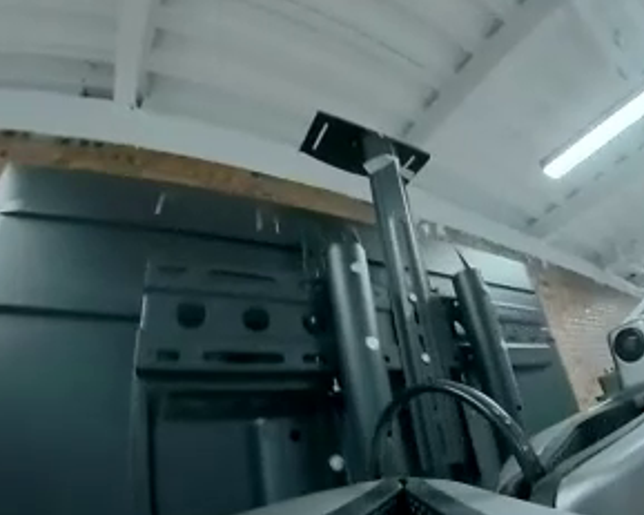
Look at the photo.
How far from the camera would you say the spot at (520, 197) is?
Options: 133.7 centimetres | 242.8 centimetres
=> 242.8 centimetres
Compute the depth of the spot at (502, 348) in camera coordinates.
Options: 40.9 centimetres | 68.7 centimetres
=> 40.9 centimetres
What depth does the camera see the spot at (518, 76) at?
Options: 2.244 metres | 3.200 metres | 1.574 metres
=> 1.574 metres
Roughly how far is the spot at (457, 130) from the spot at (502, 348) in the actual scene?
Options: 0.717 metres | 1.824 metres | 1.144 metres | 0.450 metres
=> 1.824 metres
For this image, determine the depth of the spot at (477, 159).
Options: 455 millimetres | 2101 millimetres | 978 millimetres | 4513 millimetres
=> 2101 millimetres
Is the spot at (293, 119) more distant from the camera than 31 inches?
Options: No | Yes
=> Yes
